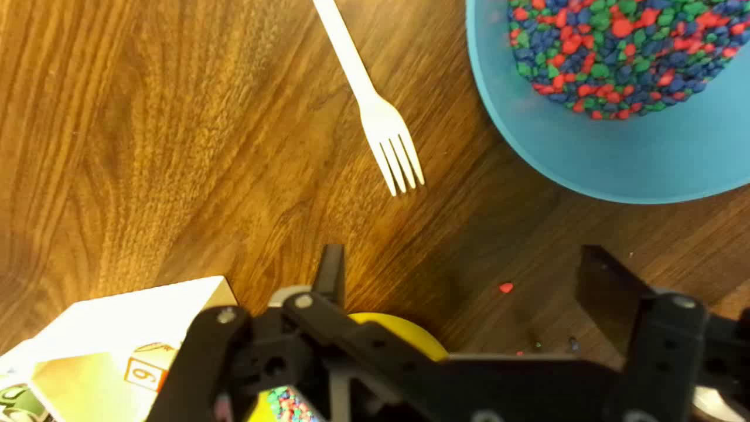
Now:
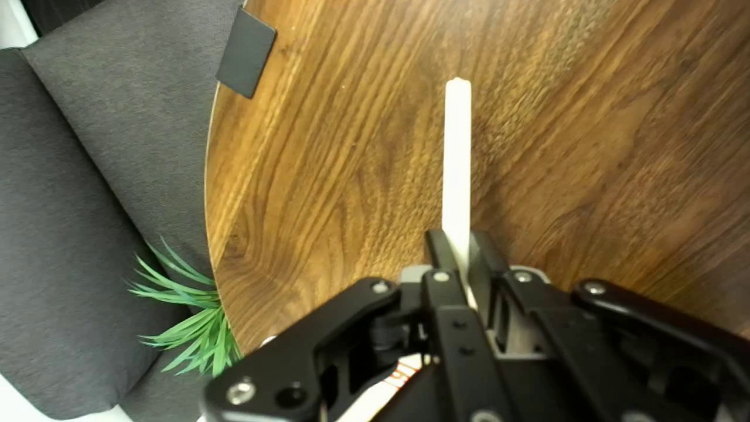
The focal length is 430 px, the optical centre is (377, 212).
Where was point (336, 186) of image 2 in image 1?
[64, 177]
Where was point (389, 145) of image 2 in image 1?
[110, 136]
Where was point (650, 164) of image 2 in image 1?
[351, 163]
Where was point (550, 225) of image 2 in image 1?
[278, 220]
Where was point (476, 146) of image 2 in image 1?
[195, 139]
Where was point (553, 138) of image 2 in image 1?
[263, 134]
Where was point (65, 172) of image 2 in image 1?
out of view
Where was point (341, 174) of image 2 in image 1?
[67, 165]
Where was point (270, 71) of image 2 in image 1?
out of view
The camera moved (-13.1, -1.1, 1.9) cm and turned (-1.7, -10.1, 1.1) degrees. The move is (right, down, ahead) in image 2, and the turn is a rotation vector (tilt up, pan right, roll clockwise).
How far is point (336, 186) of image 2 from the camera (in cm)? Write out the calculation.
Match in image 1: (64, 177)
Lens distortion: small
Without the rotation = (64, 177) rotated by (1.7, 10.1, -1.1) degrees = (166, 173)
Disparity in x = 166 − 336 = -170 px
Pixels from centre = 166 − 377 = -211 px
Depth = (focal length × move right − pixels from centre × move ahead) / disparity = (430 × (-13.1) − (-211) × 1.9) / (-170) = (-5633 − (-400.9)) / (-170) = -5232.1 / (-170) = 30.8 cm
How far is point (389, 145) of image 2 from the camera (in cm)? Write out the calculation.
Match in image 1: (110, 136)
Lens distortion: small
Without the rotation = (110, 136) rotated by (1.7, 10.1, -1.1) degrees = (203, 134)
Disparity in x = 203 − 389 = -186 px
Pixels from centre = 203 − 377 = -174 px
Depth = (focal length × move right − pixels from centre × move ahead) / disparity = (430 × (-13.1) − (-174) × 1.9) / (-186) = (-5633 − (-330.6)) / (-186) = -5302.4 / (-186) = 28.5 cm
